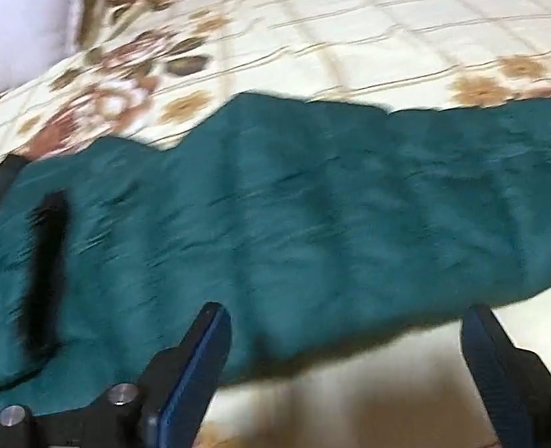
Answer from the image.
distance to the spot at pixel <2, 205> minus distance to the spot at pixel <474, 233> = 11.9 cm
closer one (the spot at pixel <7, 34>, the spot at pixel <246, 395>) = the spot at pixel <246, 395>
the spot at pixel <199, 285> range from camera = 17.2 cm
